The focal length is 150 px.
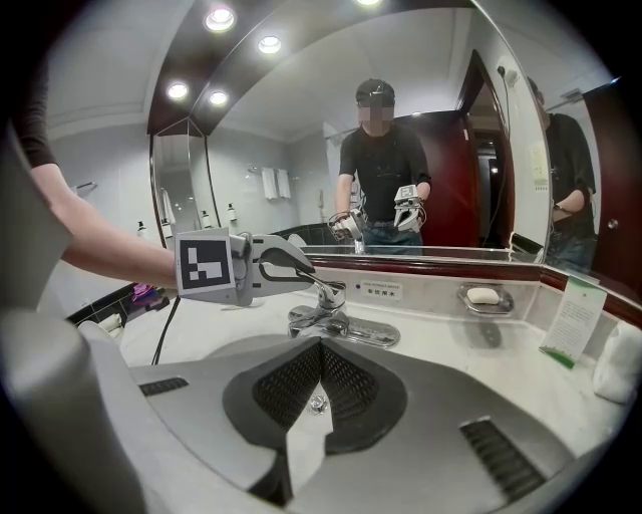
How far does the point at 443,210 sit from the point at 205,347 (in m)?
1.75

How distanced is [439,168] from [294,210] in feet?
5.55

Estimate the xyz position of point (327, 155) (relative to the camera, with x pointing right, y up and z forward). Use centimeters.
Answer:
(5.8, 124.5, 159.9)

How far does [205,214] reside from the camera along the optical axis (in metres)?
1.11

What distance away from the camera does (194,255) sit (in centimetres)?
13.0

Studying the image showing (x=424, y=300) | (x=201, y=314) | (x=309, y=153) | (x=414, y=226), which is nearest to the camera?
(x=424, y=300)

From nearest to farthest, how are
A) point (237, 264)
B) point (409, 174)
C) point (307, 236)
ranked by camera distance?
1. point (237, 264)
2. point (409, 174)
3. point (307, 236)

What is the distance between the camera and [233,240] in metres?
0.17

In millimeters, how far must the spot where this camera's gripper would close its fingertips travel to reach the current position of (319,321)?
150

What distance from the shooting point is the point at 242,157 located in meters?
1.28

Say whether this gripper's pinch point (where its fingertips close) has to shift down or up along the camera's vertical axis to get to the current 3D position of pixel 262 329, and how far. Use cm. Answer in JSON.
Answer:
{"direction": "down", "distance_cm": 11.9}

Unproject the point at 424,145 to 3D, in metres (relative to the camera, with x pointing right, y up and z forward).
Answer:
(0.902, 1.012, 0.999)

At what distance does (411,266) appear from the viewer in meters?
0.28

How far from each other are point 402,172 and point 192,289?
987 mm

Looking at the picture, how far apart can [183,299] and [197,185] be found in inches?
40.82

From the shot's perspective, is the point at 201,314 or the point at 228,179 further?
the point at 228,179

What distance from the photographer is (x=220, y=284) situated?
0.14 metres

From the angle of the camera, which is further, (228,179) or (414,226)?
(228,179)

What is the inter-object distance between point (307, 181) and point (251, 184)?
27.98 inches

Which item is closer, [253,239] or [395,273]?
[253,239]

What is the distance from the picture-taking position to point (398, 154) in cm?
69.7

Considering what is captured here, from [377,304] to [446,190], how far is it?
1.40 m

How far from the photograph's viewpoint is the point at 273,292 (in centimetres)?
21.4

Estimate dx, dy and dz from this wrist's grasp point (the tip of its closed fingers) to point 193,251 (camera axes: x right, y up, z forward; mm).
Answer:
(-127, 61, 23)

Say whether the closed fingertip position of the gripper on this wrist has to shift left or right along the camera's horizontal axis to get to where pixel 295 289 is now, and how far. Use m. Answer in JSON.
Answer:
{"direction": "left", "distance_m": 0.036}

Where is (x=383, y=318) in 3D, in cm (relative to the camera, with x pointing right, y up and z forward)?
(13.8, -13.3, 31.6)

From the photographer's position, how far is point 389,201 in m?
0.82
